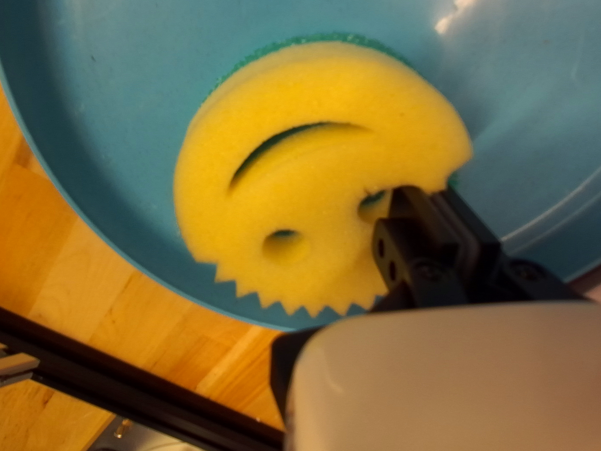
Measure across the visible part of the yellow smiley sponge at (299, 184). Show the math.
True size ~ 9.2 cm
Edge pixels: (235, 281), (386, 56)
Size in pixels = sqrt((386 - 235)**2 + (281 - 56)**2) = 271 px
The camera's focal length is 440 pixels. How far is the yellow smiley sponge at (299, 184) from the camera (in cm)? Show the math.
Distance = focal length * true size / size in pixels = 440 * 9.2 / 271 = 14.9 cm
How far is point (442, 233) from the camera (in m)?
0.120
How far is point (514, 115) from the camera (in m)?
0.167
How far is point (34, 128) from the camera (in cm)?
15.6
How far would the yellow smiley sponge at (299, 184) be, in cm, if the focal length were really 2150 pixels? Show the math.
Distance = focal length * true size / size in pixels = 2150 * 9.2 / 271 = 73.0 cm
